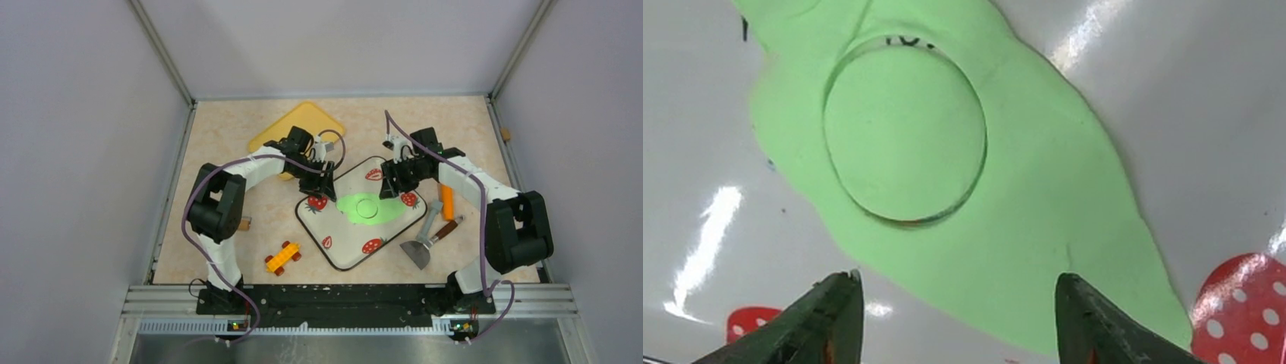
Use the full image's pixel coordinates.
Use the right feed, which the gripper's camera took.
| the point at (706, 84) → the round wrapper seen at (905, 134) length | 9.4cm |
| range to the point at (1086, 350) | 11.1cm |
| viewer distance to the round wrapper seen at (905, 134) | 22.1cm |
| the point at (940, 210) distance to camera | 22.4cm |
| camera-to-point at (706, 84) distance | 25.3cm |
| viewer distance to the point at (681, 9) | 24.9cm |
